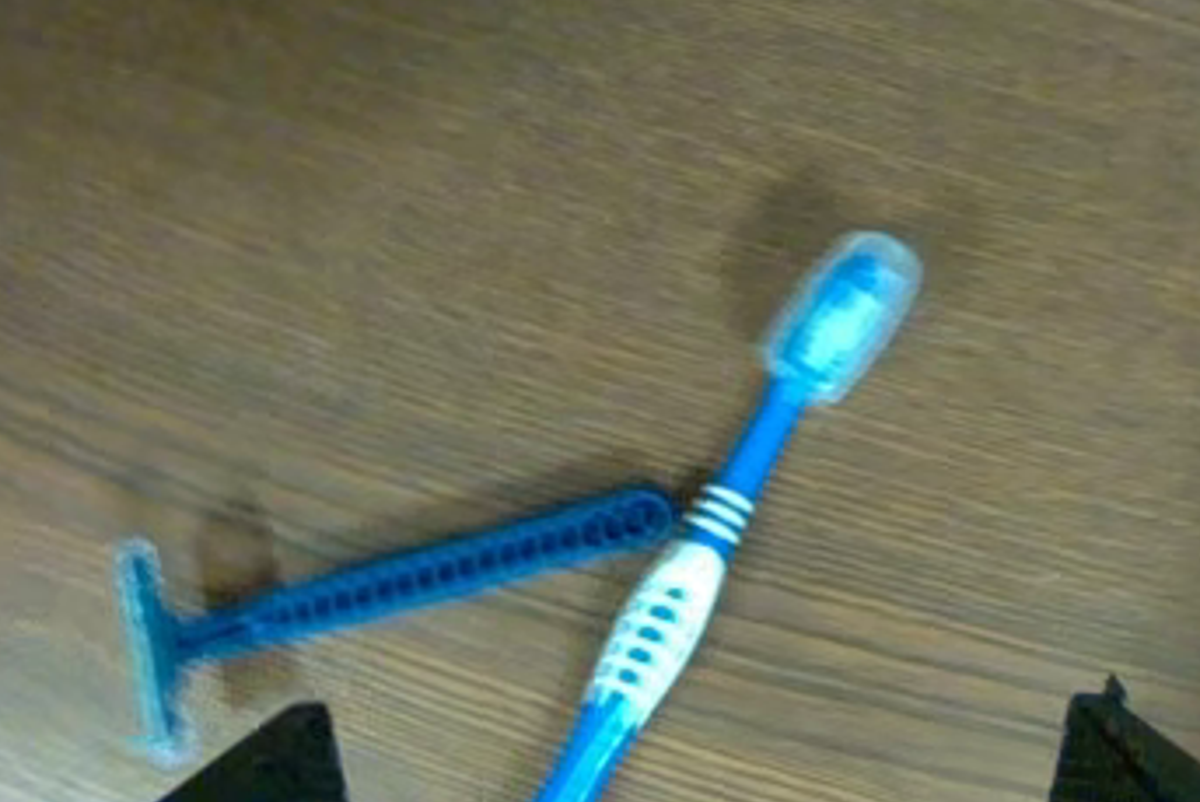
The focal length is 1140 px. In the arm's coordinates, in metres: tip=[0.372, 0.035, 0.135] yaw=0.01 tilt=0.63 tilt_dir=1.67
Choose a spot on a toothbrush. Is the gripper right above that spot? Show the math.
Toothbrush: pixel (701, 569)
Where the gripper would land: (748, 636)
Gap right in the picture ≈ -0.009 m
Gap up in the picture ≈ 0.014 m
Picture right, in the arm's axes = (cos(yaw), sin(yaw)) = (cos(0.01), sin(0.01)) = (1.000, 0.010)
Picture up, in the arm's axes = (-sin(yaw), cos(yaw)) = (-0.010, 1.000)
Move = gap right × picture right + gap up × picture up = -0.009 × (1.000, 0.010) + 0.014 × (-0.010, 1.000) = (-0.009, 0.014) m
New position = tip + move = (0.372, 0.035) + (-0.009, 0.014) = (0.363, 0.049) m
Length of the move = √((-0.009)² + 0.014²) = 0.017 m
Lined up (within 0.02 m)? 0.017 < 0.02, so yes
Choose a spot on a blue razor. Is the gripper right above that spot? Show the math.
Blue razor: pixel (411, 579)
Where the gripper would land: (748, 636)
Gap right in the picture ≈ -0.071 m
Gap up in the picture ≈ 0.012 m
Picture right, in the arm's axes = (cos(yaw), sin(yaw)) = (cos(0.01), sin(0.01)) = (1.000, 0.010)
Picture up, in the arm's axes = (-sin(yaw), cos(yaw)) = (-0.010, 1.000)
Move = gap right × picture right + gap up × picture up = -0.071 × (1.000, 0.010) + 0.012 × (-0.010, 1.000) = (-0.071, 0.011) m
New position = tip + move = (0.372, 0.035) + (-0.071, 0.011) = (0.301, 0.046) m
Length of the move = √((-0.071)² + 0.011²) = 0.072 m
Lined up (within 0.02 m)? 0.072 ≥ 0.02, so no
